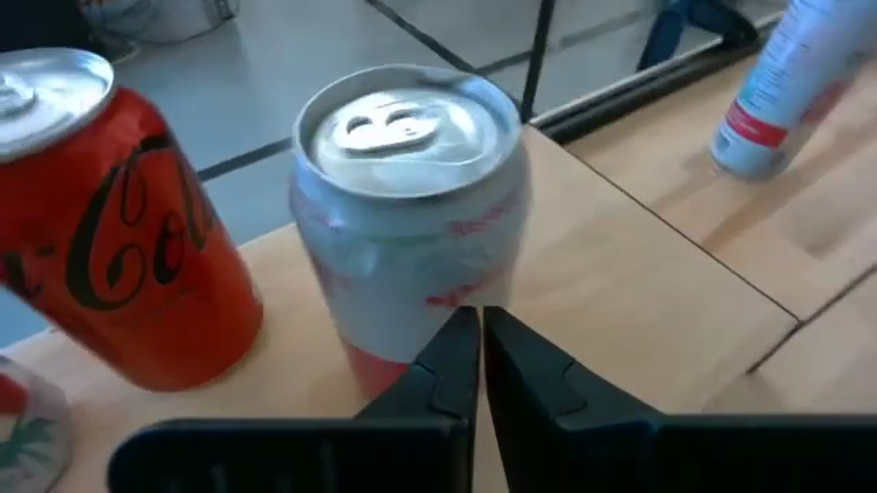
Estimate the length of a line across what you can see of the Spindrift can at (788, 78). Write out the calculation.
Actual size ≈ 5.5 cm
Edge pixels: (759, 60), (833, 105)
Size in the image = √((833 - 759)² + (105 - 60)²) = 87 px
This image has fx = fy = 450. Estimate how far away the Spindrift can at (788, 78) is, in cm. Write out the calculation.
Distance from the camera = focal length · actual size / size in the image = 450 · 5.5 / 87 = 28.4 cm
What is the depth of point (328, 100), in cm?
11.3
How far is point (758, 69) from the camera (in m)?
0.304
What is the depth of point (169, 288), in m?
0.142
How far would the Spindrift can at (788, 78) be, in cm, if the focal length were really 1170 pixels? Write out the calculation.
Distance from the camera = focal length · actual size / size in the image = 1170 · 5.5 / 87 = 74.0 cm
